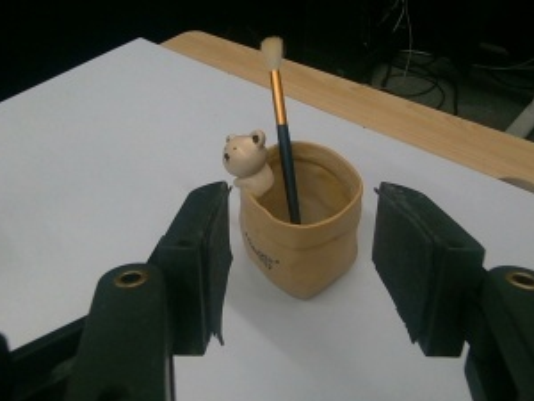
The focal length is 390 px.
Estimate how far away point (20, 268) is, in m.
0.306
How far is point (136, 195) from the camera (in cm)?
35.4
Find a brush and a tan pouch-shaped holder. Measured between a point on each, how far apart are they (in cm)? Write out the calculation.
Brush: pixel (271, 47), depth ≈ 24.6 cm
Tan pouch-shaped holder: pixel (303, 255), depth ≈ 22.6 cm
Difference across the image ≈ 13.1 cm
Depth difference = 24.6 - 22.6 = 2.0 cm
Total distance = √(difference across the image² + depth difference²) = √(13.1² + 2.0²) = 13.3 cm
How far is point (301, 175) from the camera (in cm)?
27.5
